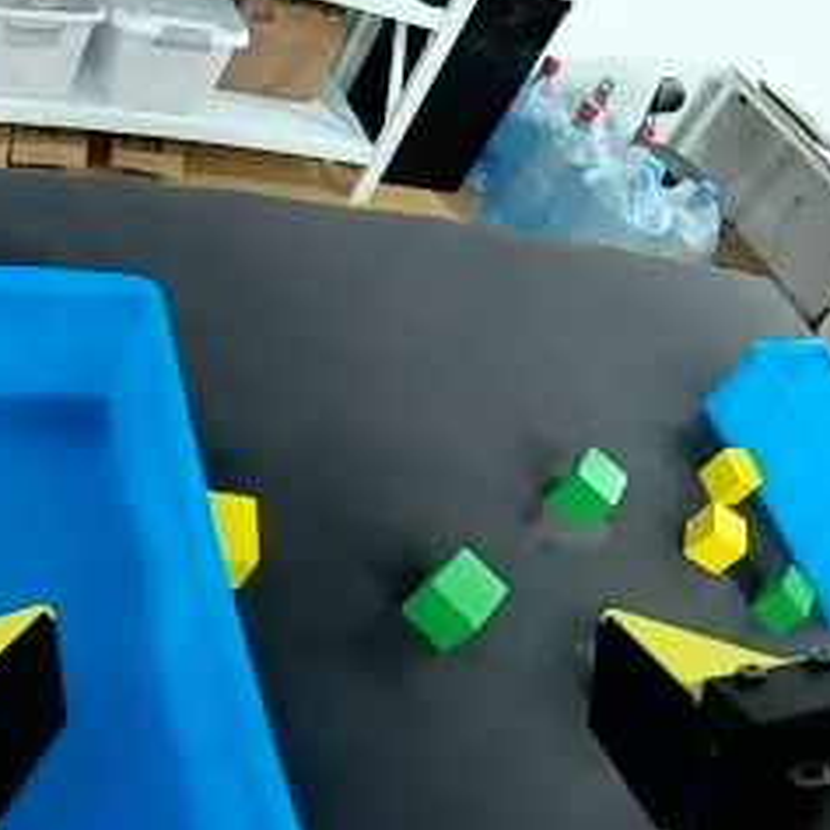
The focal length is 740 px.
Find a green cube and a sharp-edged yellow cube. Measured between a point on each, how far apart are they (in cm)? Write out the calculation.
Green cube: at (450, 607), depth ≈ 30.1 cm
Sharp-edged yellow cube: at (239, 520), depth ≈ 29.3 cm
Difference in the image plane ≈ 9.7 cm
Depth difference = 30.1 − 29.3 = 0.8 cm
Total distance = √(difference in the image plane² + depth difference²) = √(9.7² + 0.8²) = 9.7 cm
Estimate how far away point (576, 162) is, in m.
1.827
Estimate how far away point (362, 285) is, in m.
0.468
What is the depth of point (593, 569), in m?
0.384
